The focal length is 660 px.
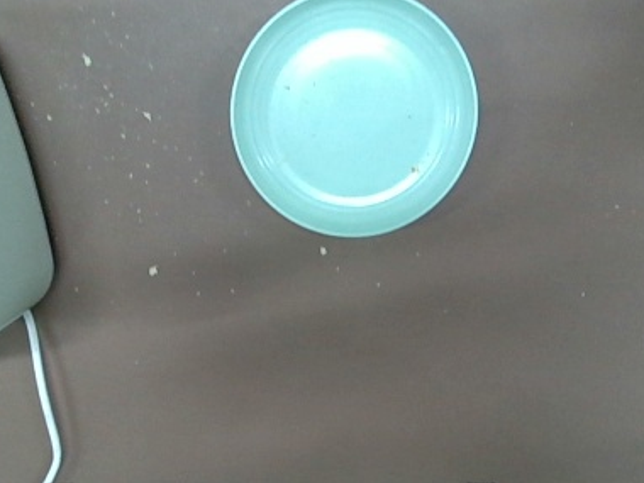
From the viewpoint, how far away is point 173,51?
21.15 inches

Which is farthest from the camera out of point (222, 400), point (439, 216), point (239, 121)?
point (222, 400)

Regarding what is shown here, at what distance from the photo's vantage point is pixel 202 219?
1.870 feet

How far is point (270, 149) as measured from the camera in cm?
55.0

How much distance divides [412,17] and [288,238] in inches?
8.18

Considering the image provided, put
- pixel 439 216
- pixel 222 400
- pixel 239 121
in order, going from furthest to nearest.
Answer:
pixel 222 400, pixel 439 216, pixel 239 121

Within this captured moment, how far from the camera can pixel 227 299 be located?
0.587 metres

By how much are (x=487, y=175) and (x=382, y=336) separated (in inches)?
6.70

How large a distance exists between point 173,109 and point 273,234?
135mm

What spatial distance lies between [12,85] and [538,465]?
1.920ft

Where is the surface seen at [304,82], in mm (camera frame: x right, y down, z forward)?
(-15, -130, 539)

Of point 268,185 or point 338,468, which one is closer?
point 268,185

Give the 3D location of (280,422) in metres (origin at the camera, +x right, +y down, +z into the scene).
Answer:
(-0.039, 0.171, 0.616)

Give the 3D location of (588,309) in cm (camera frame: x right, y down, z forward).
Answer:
(24.1, 6.1, 59.3)

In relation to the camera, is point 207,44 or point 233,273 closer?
point 207,44

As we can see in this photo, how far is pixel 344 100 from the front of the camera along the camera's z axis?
54.4 cm

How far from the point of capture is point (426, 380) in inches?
23.91

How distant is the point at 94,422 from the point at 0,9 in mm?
372

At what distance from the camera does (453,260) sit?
0.581 meters

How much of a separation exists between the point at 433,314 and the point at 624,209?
189 mm

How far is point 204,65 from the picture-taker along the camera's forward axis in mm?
540

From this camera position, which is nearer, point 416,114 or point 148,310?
point 416,114

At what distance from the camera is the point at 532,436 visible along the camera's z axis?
0.622 m
